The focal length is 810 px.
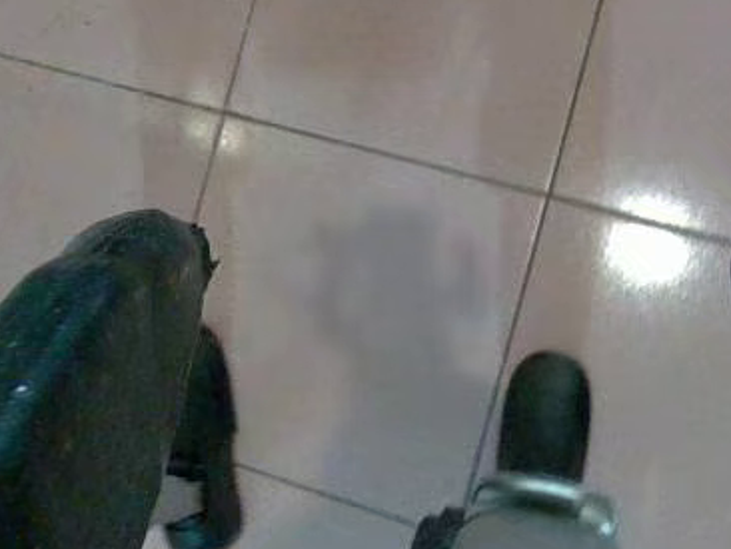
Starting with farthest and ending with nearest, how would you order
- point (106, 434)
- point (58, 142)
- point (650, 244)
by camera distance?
point (58, 142) → point (650, 244) → point (106, 434)

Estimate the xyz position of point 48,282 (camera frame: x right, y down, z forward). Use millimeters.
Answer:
(-28, 1, 76)

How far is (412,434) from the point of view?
67.6 centimetres

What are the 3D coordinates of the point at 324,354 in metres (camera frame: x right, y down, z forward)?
(-0.033, 0.065, 0.691)

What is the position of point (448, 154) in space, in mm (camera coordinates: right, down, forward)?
(68, -98, 660)

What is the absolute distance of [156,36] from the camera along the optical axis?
2.351 ft

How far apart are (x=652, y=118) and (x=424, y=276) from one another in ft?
0.726

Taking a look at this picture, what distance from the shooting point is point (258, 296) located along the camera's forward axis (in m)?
0.703

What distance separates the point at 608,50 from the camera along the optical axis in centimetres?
62.7

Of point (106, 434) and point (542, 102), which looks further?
point (542, 102)

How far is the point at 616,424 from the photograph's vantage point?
0.635 meters

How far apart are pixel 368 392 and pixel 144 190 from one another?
0.261 metres

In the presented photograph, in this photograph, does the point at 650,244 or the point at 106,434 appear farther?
the point at 650,244

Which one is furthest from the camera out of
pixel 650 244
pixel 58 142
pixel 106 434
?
pixel 58 142

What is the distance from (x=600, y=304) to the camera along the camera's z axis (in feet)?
2.082

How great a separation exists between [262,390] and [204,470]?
0.080m

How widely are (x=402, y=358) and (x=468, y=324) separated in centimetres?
6.1

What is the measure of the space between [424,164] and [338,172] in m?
0.073

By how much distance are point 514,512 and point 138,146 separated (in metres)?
0.534

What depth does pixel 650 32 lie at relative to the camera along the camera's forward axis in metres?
0.619

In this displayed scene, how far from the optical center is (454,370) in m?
0.665

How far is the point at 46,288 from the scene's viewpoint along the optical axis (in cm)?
7.5
